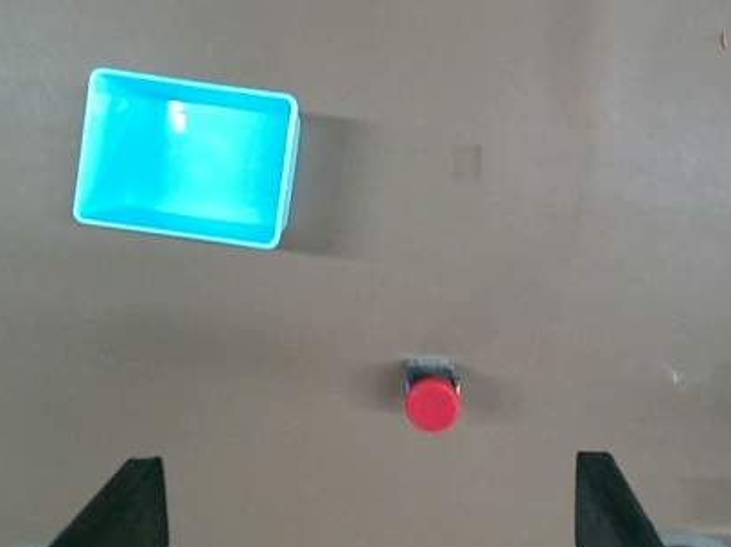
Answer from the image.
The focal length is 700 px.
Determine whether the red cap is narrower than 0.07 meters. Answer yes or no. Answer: yes
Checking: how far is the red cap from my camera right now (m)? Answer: Its depth is about 0.492 meters.
